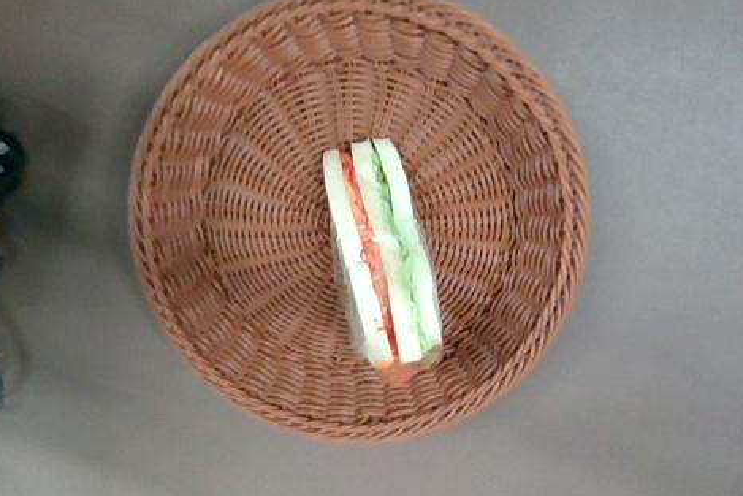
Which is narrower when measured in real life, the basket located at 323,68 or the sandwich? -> the sandwich
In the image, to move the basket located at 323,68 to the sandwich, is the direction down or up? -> down
